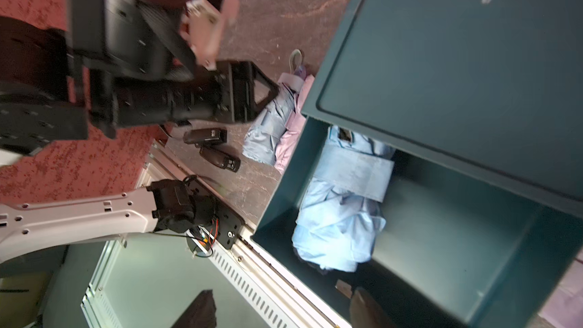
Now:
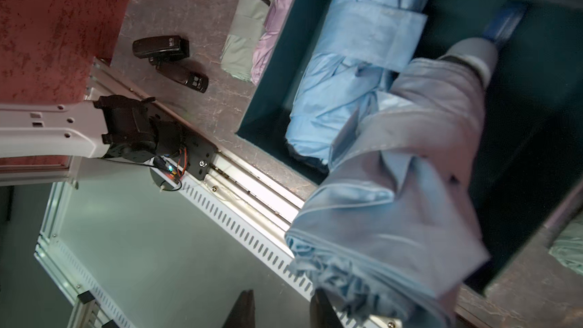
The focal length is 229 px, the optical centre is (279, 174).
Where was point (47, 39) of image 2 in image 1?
[123, 130]
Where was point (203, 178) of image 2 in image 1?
[230, 248]
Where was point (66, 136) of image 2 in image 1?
[127, 215]
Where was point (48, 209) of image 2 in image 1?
[100, 261]
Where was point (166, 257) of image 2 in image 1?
hidden
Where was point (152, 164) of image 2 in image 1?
[189, 233]
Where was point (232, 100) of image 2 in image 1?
[259, 179]
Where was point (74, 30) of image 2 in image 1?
hidden
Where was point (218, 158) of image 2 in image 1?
[244, 230]
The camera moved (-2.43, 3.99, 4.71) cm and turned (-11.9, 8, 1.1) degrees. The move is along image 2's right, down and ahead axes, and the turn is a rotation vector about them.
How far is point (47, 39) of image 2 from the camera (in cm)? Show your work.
In image 1: (123, 130)
Lens distortion: small, but non-square pixels can throw off triangulation
Estimated depth: about 47.0 cm
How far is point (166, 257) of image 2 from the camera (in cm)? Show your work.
In image 1: hidden, so can't triangulate
Estimated depth: about 49.3 cm
